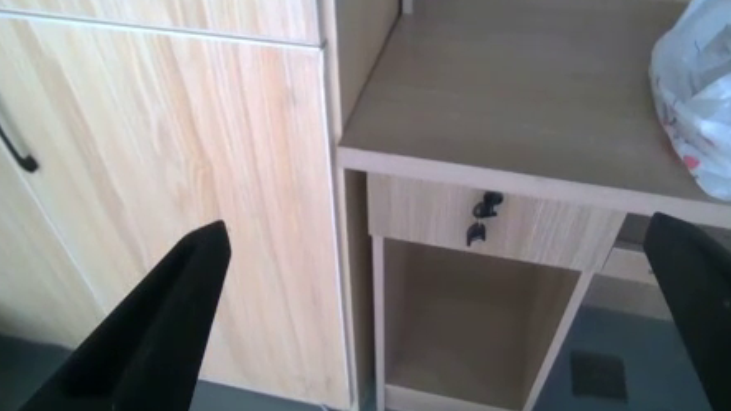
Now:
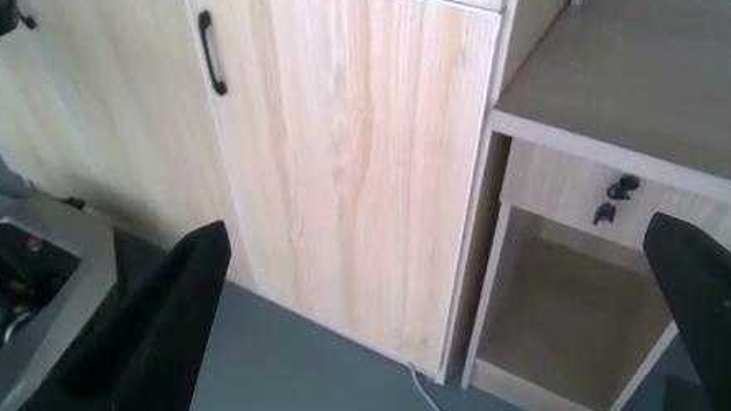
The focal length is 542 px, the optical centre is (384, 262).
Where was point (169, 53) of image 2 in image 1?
out of view
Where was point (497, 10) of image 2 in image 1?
[317, 45]
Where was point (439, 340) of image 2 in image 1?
[344, 377]
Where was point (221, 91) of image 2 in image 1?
[31, 167]
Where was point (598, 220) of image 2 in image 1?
[471, 239]
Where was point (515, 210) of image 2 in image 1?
[388, 241]
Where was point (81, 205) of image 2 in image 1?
out of view
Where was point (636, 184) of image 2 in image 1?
[499, 199]
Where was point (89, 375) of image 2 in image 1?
on the gripper
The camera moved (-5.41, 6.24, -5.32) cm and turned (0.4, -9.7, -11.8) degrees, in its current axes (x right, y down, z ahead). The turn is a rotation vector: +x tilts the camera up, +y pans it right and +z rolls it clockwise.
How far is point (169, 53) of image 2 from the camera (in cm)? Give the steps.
In image 1: out of view, so can't triangulate
Depth by eye ≈ 82.0 cm
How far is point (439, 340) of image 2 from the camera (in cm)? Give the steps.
In image 1: (344, 377)
Lens distortion: small
Without the rotation = (344, 377) rotated by (-0.4, 9.7, 11.8) degrees = (412, 380)
Shift in y = 380 − 340 = 40 px
Pixels from centre = 380 − 262 = 118 px
Depth = (focal length × move down − pixels from centre × move ahead) / shift = (542 × 6.24 − 118 × (-5.32)) / 40 = (3382.08 − (-627.76)) / 40 = 4009.84 / 40 = 100.2 cm
